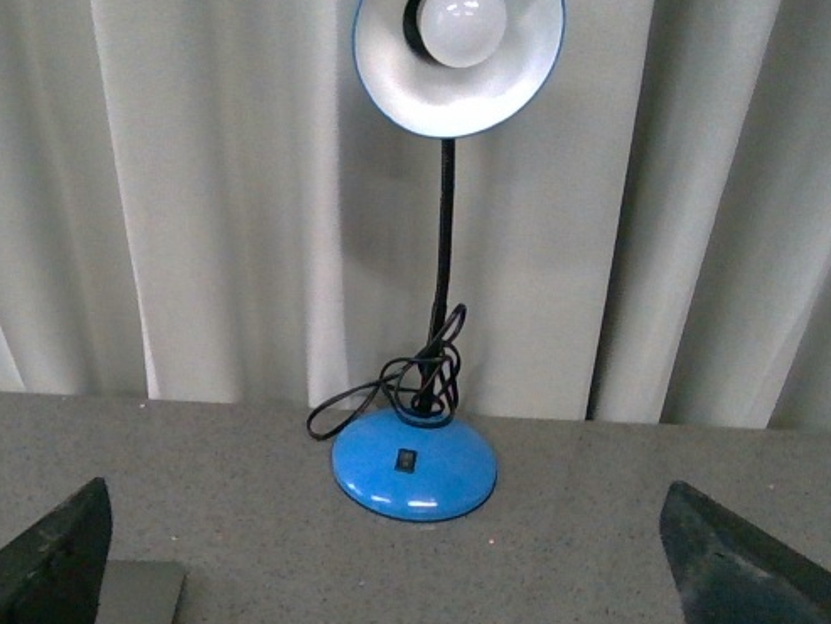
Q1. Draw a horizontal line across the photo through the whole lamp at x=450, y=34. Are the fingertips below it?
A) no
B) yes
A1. B

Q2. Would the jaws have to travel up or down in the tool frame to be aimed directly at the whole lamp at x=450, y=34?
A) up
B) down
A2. A

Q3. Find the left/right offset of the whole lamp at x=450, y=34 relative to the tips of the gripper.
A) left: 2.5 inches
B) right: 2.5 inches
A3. B

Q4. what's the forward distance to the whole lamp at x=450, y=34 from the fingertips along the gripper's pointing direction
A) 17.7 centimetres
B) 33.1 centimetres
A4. B

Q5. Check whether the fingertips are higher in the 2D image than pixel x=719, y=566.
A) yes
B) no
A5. A

